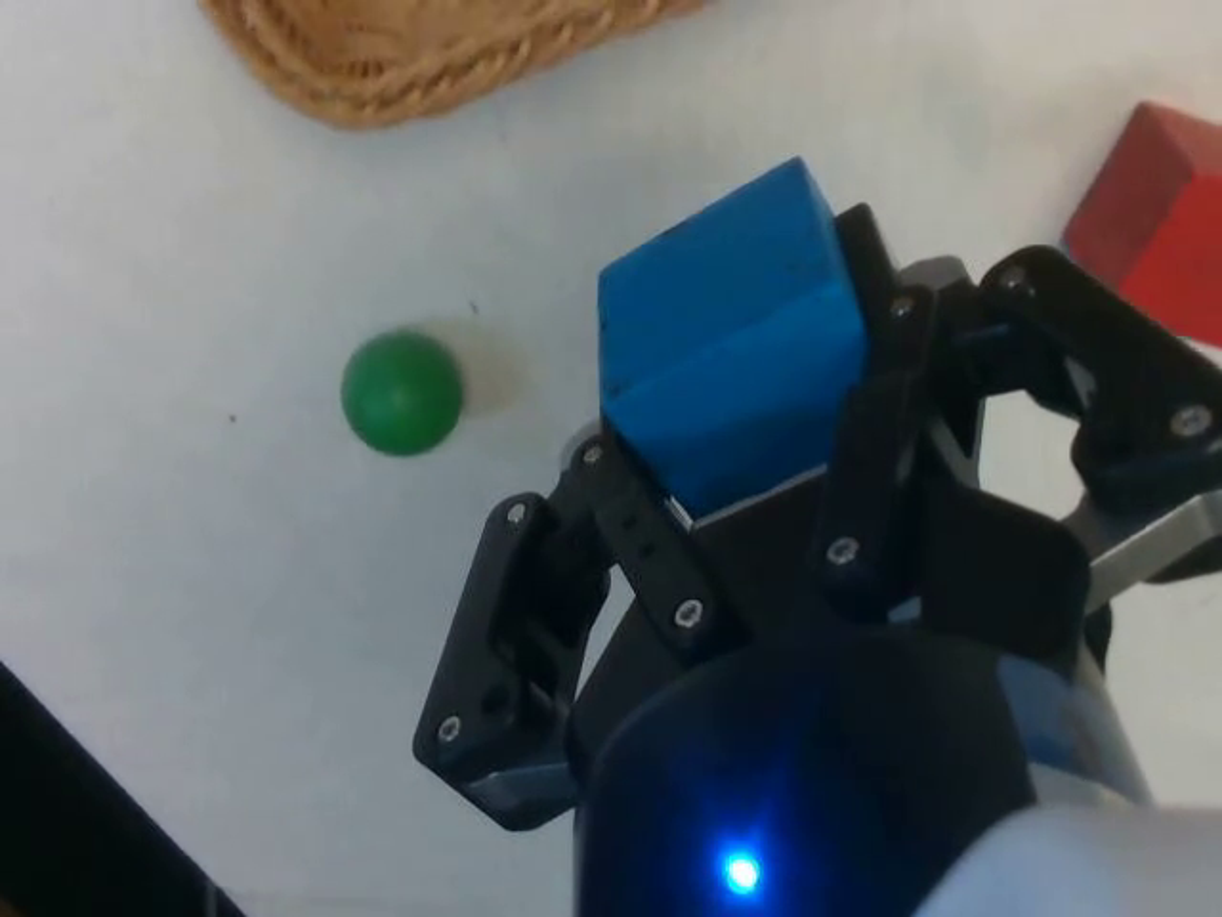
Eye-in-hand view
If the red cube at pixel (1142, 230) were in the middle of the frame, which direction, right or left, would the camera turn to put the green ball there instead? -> left
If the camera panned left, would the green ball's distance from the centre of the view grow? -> no
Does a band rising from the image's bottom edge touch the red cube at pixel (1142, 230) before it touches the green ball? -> no
